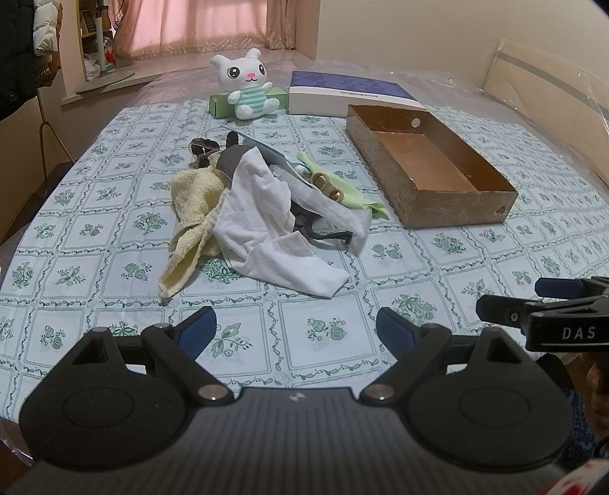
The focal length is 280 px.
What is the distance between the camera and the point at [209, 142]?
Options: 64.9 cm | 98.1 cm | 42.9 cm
42.9 cm

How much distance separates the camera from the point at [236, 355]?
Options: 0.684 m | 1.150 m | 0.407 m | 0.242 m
0.242 m

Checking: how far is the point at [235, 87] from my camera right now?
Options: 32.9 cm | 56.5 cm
56.5 cm

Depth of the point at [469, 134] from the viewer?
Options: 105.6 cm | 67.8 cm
67.8 cm

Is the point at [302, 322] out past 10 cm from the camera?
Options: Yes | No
Yes

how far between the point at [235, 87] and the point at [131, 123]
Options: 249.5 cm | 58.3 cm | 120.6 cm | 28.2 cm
28.2 cm

